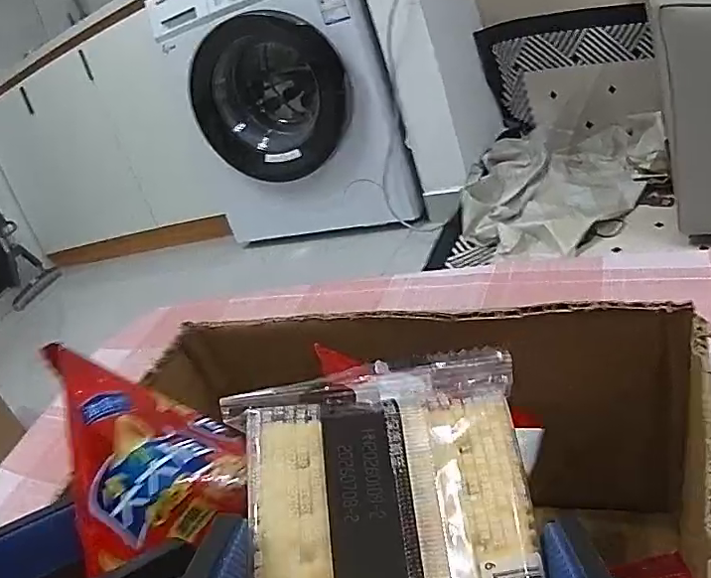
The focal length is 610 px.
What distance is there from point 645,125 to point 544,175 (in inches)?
15.90

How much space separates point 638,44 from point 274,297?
1704mm

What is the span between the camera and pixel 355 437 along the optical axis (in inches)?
4.90

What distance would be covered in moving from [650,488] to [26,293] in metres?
2.95

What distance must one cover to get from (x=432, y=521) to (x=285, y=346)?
0.15 meters

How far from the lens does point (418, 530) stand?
0.11m

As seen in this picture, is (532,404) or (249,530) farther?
(532,404)

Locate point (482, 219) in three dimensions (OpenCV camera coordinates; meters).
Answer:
(0.352, -0.198, 1.687)

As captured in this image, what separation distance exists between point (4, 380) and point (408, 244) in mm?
1517

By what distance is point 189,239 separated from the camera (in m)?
2.40

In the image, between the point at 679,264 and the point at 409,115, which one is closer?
the point at 679,264

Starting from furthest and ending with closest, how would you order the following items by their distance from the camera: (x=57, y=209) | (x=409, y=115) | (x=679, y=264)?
1. (x=57, y=209)
2. (x=409, y=115)
3. (x=679, y=264)

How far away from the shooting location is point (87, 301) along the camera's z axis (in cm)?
228.3

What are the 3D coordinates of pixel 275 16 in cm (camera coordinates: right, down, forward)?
(-22.5, -75.6, 155.6)

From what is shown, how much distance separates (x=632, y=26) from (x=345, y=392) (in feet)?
6.40

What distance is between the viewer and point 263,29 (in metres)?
1.59

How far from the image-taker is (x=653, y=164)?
163.2 centimetres

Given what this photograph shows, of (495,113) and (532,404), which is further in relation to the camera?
(495,113)

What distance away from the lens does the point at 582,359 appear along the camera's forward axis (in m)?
0.19

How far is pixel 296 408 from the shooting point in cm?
13.2

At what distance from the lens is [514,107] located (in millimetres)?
1991

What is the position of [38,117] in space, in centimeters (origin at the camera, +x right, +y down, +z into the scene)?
(-134.8, -76.9, 228.7)

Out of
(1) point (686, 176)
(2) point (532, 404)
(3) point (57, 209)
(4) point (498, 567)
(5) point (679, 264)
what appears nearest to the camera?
(4) point (498, 567)
